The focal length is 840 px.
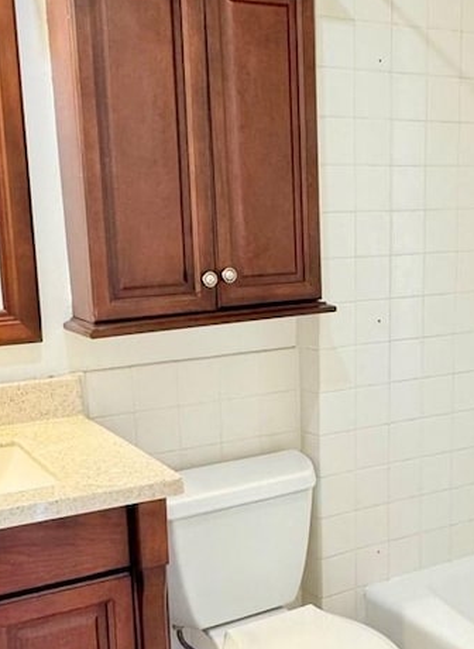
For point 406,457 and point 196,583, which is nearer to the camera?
point 196,583

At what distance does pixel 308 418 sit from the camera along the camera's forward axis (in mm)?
2117

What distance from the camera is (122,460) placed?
1480 millimetres

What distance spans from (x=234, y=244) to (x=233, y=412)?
48cm

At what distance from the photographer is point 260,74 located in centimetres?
178

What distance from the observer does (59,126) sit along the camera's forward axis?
176 centimetres

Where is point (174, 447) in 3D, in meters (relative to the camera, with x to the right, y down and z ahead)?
(-0.15, 0.30, 2.00)

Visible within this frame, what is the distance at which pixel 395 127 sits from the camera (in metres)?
2.10

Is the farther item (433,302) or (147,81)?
(433,302)

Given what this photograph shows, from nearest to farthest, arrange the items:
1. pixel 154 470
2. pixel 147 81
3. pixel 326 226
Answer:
pixel 154 470 < pixel 147 81 < pixel 326 226

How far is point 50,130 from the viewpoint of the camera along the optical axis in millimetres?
1789

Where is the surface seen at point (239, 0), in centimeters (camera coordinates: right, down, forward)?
(1, -64, 174)

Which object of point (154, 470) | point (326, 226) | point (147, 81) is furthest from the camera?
point (326, 226)

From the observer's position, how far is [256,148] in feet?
5.87

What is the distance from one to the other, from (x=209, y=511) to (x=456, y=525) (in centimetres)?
88

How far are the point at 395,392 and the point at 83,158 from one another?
1013mm

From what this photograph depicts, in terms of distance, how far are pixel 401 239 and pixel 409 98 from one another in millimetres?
341

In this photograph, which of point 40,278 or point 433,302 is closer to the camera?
point 40,278

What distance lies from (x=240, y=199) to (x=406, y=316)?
0.63 meters

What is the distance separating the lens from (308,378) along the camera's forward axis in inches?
83.0

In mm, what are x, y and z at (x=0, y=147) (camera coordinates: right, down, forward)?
(-470, -350, 1736)

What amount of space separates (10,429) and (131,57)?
2.54ft

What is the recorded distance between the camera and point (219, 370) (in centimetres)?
205
